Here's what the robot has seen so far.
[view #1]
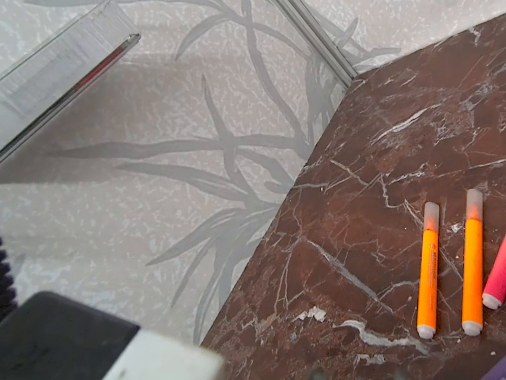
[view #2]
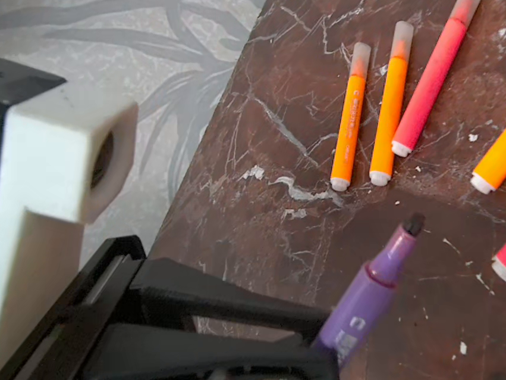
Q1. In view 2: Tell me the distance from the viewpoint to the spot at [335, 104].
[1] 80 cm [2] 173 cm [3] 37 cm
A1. 3

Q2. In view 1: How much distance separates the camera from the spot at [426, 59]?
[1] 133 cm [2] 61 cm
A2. 2

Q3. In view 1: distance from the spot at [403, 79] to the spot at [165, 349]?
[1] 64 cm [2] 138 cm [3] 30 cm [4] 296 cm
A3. 1

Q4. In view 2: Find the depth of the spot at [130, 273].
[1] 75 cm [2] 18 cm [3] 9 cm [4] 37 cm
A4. 2

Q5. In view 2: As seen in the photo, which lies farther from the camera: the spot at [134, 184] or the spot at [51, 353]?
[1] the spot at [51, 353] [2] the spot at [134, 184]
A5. 2

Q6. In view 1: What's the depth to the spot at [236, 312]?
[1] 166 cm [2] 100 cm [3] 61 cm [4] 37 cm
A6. 3

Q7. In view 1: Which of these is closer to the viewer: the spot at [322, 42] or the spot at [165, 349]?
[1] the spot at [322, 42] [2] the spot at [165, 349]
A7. 2

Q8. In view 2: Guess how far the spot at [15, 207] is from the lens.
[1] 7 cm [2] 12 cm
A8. 2

